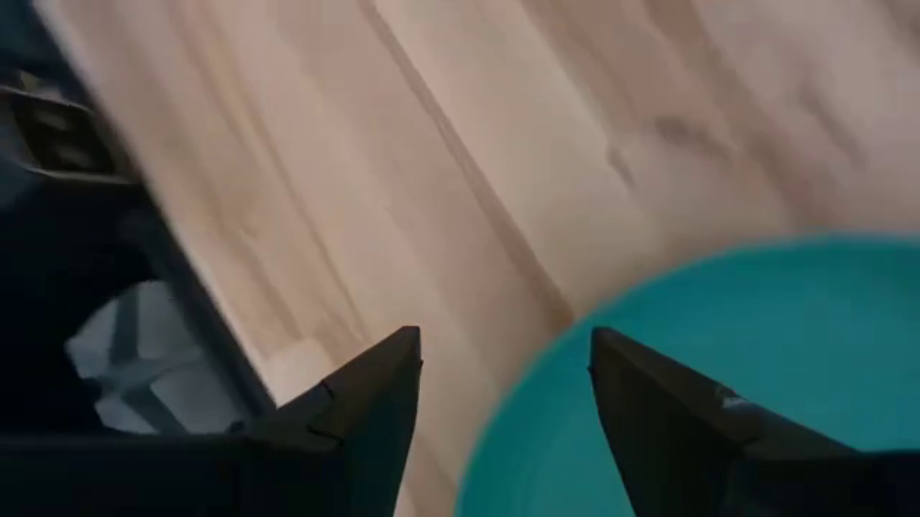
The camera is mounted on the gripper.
How big is the sideways gap from the hand to the teal plate at (748, 359), and which way (cm)? Digits only. Positive means right.

+10.0

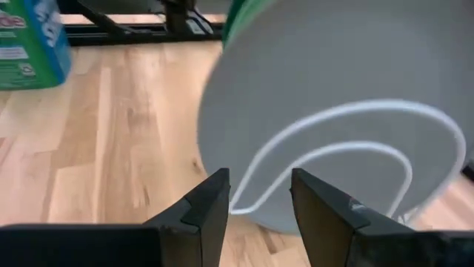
How big is the sideways gap from the hand to the blue-green canister at (33, 37), and which way (cm)? Digits only. Use signs: + is right.

-31.4

